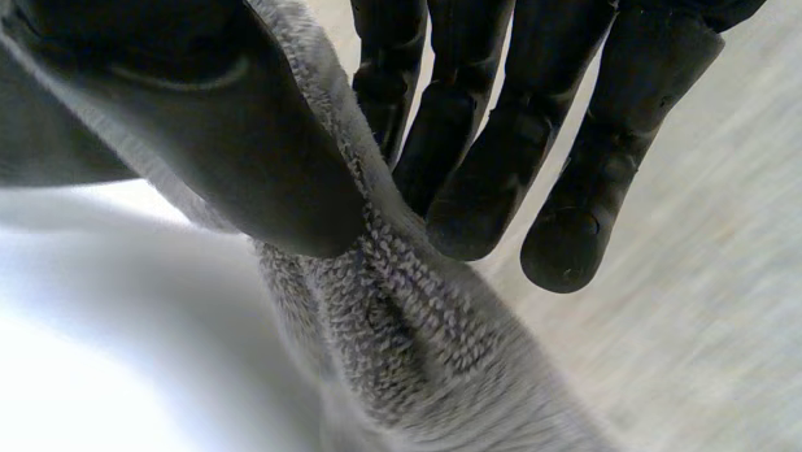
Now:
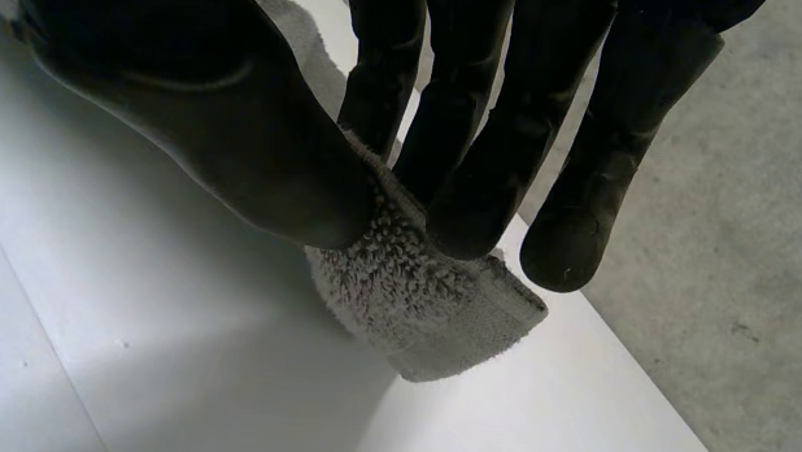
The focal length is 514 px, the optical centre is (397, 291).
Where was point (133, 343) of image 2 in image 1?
out of view
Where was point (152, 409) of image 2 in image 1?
out of view
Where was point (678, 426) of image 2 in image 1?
out of view
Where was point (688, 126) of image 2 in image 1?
[703, 351]
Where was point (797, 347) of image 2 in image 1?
out of view
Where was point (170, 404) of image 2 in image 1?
out of view
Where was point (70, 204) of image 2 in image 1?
out of view
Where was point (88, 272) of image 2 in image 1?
out of view
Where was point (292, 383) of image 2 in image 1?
out of view
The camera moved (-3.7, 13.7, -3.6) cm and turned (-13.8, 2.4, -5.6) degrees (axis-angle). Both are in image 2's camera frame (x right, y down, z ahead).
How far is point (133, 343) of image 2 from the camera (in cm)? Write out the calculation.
Match in image 1: out of view, so can't triangulate
Estimated depth ~ 19.5 cm
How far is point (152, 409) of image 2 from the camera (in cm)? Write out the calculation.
Match in image 1: out of view, so can't triangulate
Estimated depth ~ 18.5 cm
